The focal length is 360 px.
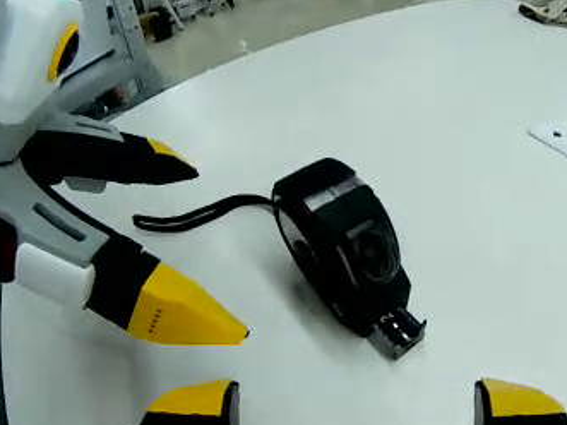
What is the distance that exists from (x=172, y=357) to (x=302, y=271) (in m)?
0.111

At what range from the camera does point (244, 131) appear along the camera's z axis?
16.00 inches

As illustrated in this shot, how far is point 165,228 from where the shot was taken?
0.318 meters

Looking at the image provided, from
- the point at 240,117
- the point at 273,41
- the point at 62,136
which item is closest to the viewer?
the point at 62,136

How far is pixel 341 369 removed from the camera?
0.656 feet

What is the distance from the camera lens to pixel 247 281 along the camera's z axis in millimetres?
261

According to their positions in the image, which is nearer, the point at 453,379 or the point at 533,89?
the point at 453,379

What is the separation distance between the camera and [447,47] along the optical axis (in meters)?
0.488

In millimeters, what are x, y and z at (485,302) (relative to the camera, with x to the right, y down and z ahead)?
(128, 59, 203)

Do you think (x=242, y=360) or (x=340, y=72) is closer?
(x=242, y=360)

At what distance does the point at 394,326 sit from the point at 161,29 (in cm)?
430.7

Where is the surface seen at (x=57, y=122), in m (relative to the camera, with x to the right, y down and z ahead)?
(-0.138, -0.052, 0.183)

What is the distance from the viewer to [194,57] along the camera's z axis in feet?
9.620

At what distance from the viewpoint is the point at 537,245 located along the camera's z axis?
21.9 cm

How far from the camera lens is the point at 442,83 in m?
0.405

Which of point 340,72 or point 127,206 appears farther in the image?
point 340,72

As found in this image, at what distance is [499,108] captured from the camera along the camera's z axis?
0.347 metres

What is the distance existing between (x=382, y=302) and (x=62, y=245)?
0.532ft

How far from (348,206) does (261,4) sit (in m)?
4.545

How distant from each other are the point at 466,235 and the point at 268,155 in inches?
8.15

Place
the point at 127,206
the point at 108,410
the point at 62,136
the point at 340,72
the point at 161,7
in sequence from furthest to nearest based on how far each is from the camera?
the point at 161,7, the point at 340,72, the point at 127,206, the point at 108,410, the point at 62,136

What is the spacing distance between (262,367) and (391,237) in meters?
0.113

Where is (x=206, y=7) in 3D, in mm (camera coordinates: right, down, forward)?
(-1095, -2555, 4033)
